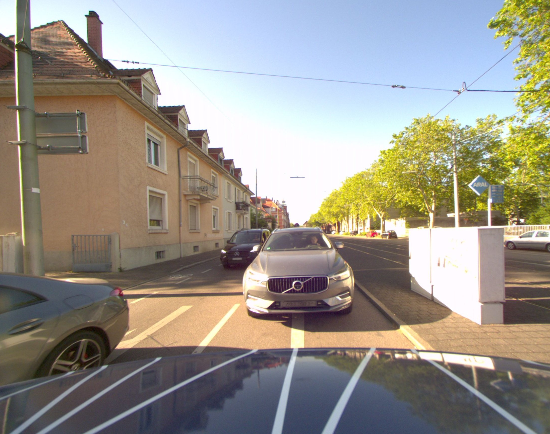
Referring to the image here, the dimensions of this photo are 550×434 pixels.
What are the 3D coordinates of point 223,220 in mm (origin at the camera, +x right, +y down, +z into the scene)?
(-4844, 399, 22906)

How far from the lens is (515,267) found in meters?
7.45

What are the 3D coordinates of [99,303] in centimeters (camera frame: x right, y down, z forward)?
(-203, 102, 281)

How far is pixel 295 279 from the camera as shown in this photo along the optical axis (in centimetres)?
341

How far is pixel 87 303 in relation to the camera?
108 inches

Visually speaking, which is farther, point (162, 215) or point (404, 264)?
point (162, 215)

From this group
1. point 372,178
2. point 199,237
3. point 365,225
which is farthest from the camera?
point 365,225

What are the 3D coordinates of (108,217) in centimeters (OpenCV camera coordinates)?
(-667, 6, 997)

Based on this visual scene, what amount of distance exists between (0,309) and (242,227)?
28.2m

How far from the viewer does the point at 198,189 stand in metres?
15.3

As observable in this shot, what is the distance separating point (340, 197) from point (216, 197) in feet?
186

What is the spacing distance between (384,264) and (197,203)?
1331 centimetres

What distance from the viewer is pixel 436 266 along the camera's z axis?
3864 mm

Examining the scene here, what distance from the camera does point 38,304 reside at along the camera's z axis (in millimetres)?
2228

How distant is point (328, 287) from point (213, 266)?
981 cm

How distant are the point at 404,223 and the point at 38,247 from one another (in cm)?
4522

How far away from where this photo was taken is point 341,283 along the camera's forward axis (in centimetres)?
364

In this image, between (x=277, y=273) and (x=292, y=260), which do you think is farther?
(x=292, y=260)

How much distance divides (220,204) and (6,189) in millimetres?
12926

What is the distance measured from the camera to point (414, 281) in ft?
15.4

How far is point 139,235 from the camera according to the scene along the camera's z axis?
11128 millimetres

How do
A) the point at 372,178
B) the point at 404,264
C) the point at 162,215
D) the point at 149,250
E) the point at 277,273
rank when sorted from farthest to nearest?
1. the point at 372,178
2. the point at 162,215
3. the point at 149,250
4. the point at 404,264
5. the point at 277,273

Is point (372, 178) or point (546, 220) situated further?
point (372, 178)
